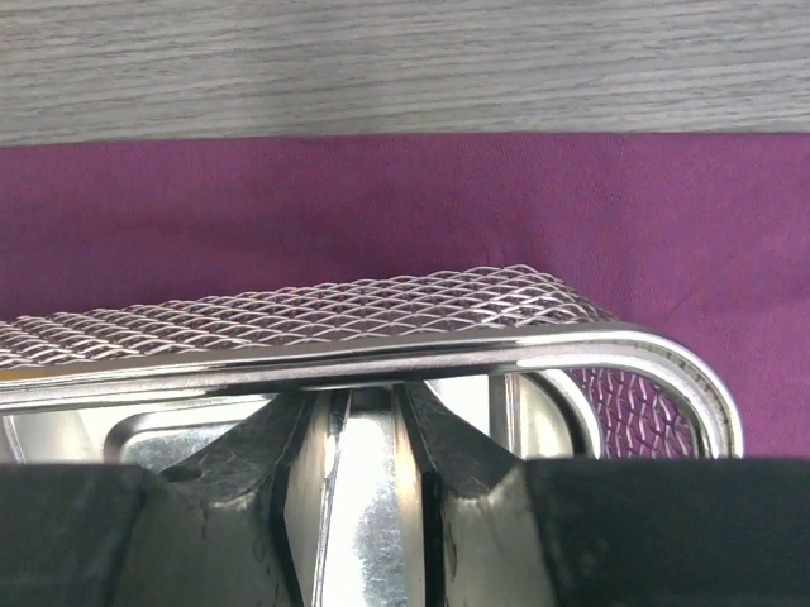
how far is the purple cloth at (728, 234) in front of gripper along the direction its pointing 27 millimeters
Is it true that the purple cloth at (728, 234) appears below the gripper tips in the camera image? No
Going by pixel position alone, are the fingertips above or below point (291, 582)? Above
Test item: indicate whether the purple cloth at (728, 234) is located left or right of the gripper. Right
